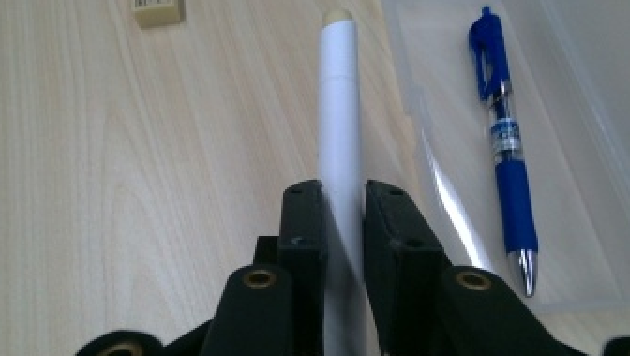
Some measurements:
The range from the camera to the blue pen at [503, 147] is 17.3 centimeters.
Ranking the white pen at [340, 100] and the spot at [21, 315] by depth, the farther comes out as the spot at [21, 315].
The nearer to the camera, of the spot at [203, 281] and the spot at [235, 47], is the spot at [203, 281].
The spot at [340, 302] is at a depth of 8.5 centimeters.
